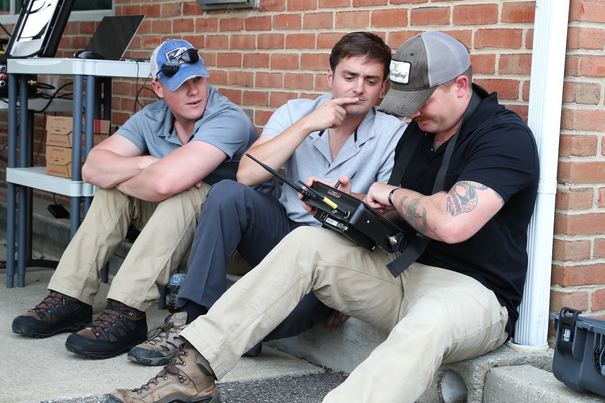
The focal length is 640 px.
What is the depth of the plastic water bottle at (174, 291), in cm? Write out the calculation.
Edges: (180, 265), (173, 313)
Real size ≈ 24.4 cm
Size in the image = √((180 − 173)² + (313 − 265)²) = 49 px
Depth = focal length × real size / size in the image = 640 × 24.4 / 49 = 318.7 cm
